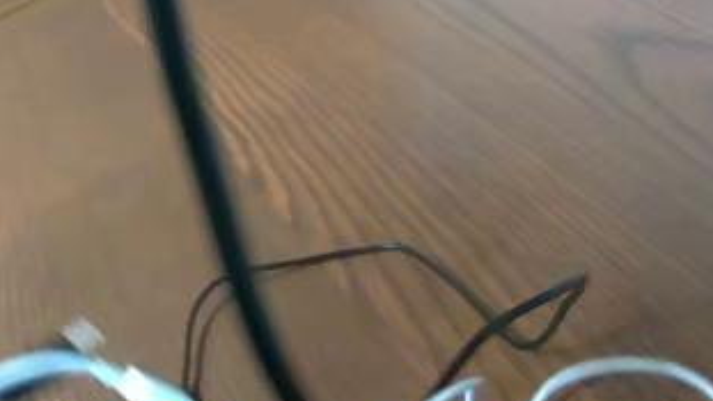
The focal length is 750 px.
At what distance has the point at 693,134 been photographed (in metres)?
0.438

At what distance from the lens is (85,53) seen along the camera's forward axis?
0.688 metres

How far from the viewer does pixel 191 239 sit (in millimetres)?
463

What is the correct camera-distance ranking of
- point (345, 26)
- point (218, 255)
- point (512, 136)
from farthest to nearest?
point (345, 26) > point (512, 136) > point (218, 255)

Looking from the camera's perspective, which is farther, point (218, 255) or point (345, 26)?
point (345, 26)

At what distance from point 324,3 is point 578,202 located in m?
0.324

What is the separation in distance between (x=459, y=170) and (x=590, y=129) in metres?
0.080

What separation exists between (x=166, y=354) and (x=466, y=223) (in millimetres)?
182

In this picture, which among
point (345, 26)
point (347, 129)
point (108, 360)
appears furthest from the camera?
point (345, 26)

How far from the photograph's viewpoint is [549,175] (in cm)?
43.9

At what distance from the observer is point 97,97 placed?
62.4cm

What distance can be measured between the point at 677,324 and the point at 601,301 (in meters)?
0.034

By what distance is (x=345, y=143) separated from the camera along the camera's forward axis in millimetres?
503

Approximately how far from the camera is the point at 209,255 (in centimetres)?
44.8

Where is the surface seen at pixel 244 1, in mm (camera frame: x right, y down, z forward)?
(-105, -182, 691)

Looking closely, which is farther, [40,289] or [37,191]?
[37,191]

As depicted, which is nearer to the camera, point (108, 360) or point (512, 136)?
point (108, 360)

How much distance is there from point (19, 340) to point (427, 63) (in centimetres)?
33.5

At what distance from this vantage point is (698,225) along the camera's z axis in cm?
39.0

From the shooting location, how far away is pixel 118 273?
454mm

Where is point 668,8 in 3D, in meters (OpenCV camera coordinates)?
(0.207, -0.128, 0.532)

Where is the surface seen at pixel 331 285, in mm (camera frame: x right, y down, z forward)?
(-15, 47, 410)

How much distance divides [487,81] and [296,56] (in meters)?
0.160
